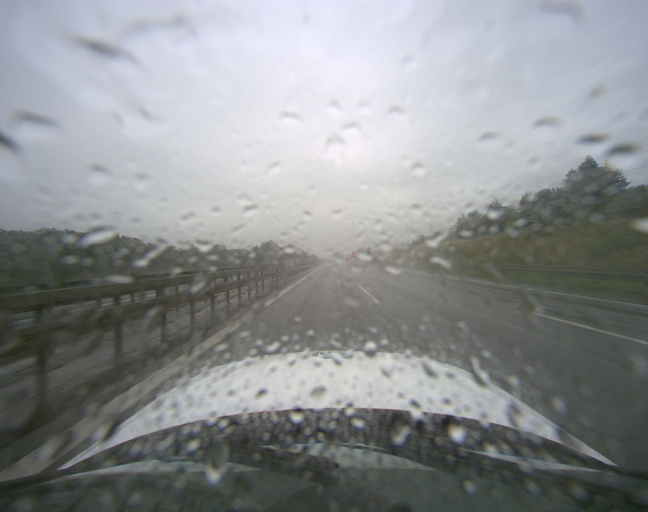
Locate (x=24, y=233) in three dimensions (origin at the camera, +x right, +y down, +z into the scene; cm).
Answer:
(-3051, -225, 2597)

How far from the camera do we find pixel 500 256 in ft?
79.9

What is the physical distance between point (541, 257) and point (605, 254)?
4.53 meters

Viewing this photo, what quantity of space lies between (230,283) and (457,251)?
1282 inches

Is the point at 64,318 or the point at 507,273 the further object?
the point at 507,273

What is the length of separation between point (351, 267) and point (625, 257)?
70.5 feet

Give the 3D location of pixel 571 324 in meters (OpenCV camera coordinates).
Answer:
(5.37, 1.46, 5.26)

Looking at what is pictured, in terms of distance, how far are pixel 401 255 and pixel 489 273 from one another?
51.2ft

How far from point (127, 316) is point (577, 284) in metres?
17.8

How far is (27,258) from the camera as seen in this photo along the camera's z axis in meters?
25.0

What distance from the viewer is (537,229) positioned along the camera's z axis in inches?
909

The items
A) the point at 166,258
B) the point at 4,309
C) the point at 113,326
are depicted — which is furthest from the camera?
the point at 166,258

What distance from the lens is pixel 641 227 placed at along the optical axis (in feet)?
50.8

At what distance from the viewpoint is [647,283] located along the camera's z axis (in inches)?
437

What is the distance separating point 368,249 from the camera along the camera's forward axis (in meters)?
35.3

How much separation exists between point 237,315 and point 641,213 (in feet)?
87.9

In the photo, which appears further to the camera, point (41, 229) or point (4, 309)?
point (41, 229)

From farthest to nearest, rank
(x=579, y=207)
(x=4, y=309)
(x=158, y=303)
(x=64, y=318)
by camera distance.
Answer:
(x=579, y=207) → (x=158, y=303) → (x=64, y=318) → (x=4, y=309)

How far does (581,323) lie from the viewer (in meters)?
5.16

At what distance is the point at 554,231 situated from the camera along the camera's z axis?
856 inches

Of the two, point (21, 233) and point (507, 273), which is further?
point (21, 233)

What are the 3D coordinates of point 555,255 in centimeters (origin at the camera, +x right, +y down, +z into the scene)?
(1781, -1, 1870)

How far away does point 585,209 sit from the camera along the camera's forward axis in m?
19.8
